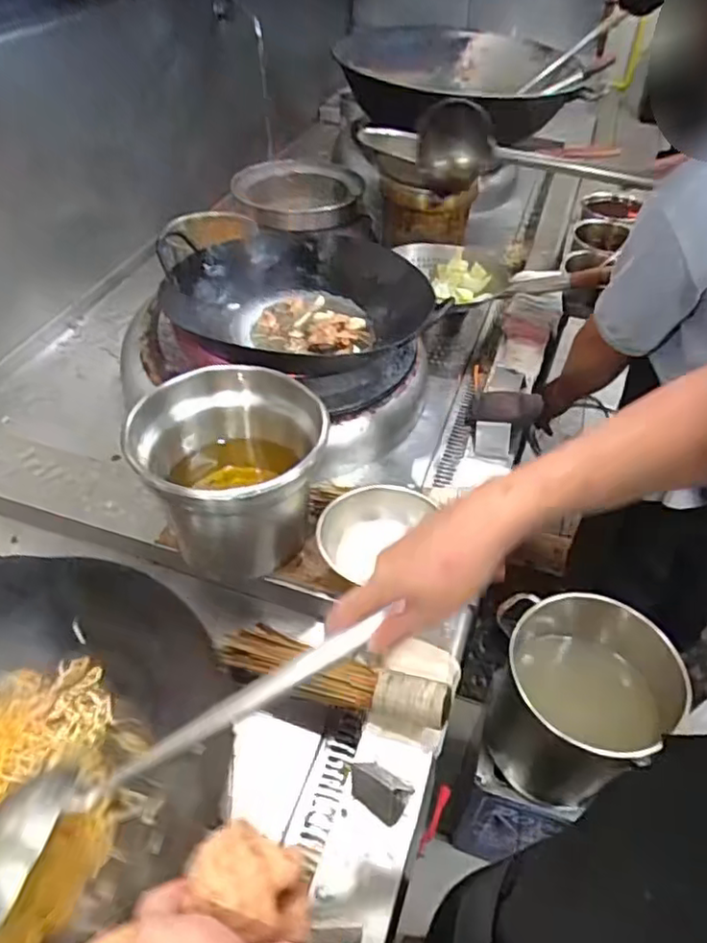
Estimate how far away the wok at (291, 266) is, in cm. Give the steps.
Opposite edges: (158, 302), (438, 310)
Real span: about 47.7 cm
Span in the image = sqrt((438 - 158)^2 + (310 - 302)^2) = 280 px
Focal length: about 640 px
Depth = focal length * real span / span in the image = 640 * 47.7 / 280 = 109.0 cm
